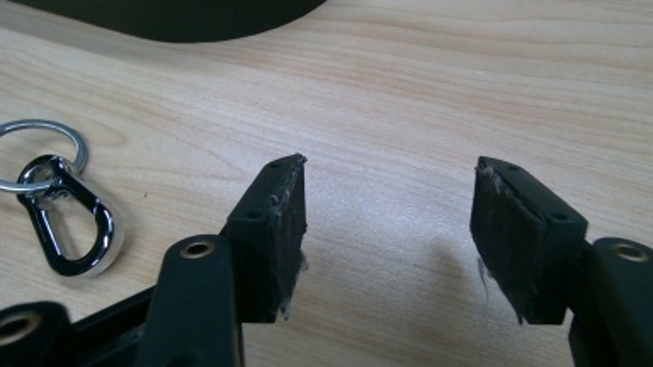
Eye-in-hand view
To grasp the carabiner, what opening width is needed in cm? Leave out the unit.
2.1
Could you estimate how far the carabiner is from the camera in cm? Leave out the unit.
12.0
